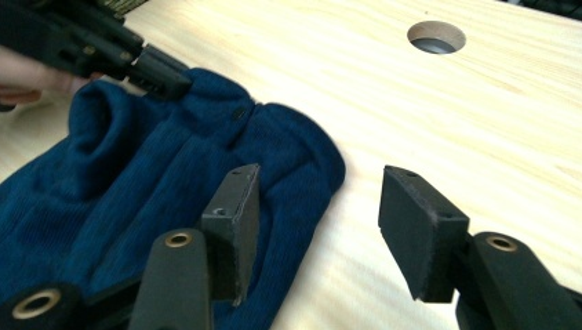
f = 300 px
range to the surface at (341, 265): 0.168 m
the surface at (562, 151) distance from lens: 0.195 m
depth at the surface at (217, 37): 0.293 m
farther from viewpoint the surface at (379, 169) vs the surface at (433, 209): the surface at (379, 169)
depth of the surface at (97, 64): 0.190 m
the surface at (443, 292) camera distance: 0.073 m
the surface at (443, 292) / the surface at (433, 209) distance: 0.021 m
